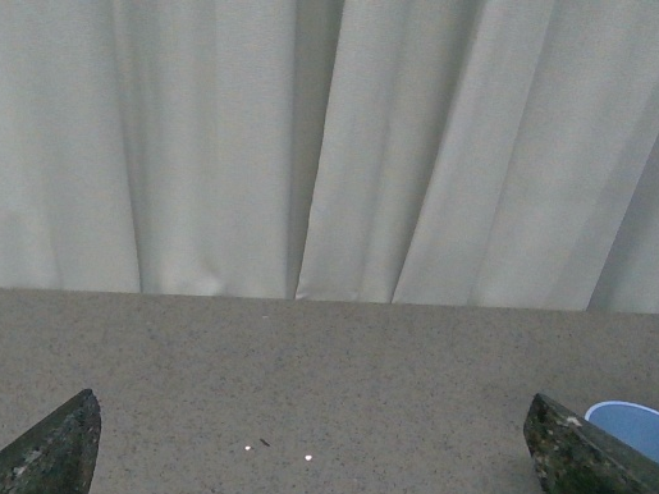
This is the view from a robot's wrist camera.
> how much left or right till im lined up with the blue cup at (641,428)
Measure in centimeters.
26.8 to the right
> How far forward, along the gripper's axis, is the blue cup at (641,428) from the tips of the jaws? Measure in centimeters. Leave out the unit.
20.0
